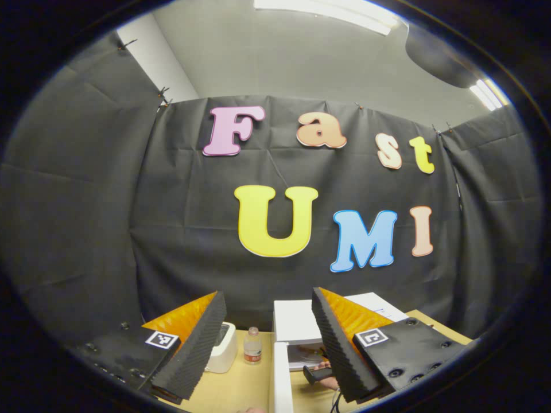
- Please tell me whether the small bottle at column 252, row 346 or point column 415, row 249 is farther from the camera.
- point column 415, row 249
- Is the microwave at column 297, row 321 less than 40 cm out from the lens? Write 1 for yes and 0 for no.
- 0
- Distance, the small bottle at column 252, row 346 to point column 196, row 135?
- 106 cm
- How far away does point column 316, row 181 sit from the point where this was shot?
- 82 cm
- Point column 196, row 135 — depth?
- 81 cm
